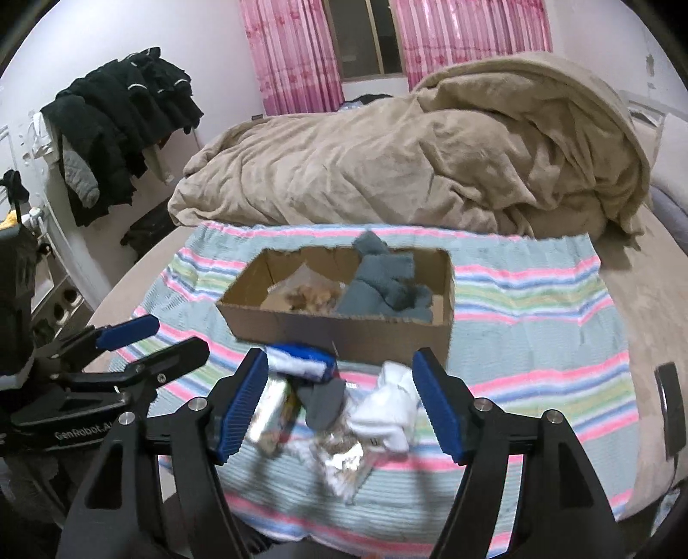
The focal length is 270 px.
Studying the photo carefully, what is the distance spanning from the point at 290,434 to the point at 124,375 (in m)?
0.17

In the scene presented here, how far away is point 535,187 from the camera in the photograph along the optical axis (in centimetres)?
33.4

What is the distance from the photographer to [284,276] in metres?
0.39

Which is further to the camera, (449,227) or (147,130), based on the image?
(147,130)

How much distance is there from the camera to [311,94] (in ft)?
7.37

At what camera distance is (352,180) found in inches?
18.10

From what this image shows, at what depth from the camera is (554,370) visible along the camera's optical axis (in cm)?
20.7

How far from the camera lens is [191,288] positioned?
46.1cm

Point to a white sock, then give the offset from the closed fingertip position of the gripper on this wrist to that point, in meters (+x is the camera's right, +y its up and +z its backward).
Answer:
(387, 406), offset (0.034, -0.056, -0.051)

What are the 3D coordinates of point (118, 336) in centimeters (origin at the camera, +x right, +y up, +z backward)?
(-17.6, -4.3, -15.3)

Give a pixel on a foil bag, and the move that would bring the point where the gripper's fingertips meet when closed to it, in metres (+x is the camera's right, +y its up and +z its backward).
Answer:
(344, 456), offset (0.002, -0.102, -0.049)

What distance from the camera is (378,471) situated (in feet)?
0.61

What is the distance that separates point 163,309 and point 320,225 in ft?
1.09

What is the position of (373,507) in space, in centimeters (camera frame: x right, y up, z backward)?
(2.9, -19.2, -16.5)

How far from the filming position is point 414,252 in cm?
30.4

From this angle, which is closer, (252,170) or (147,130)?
(252,170)

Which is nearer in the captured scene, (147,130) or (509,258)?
(509,258)

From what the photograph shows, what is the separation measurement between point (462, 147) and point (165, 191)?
199.0 cm

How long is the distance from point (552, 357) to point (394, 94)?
9.026ft

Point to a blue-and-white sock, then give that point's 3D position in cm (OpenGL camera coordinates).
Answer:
(301,359), at (-3.1, -6.2, -20.6)
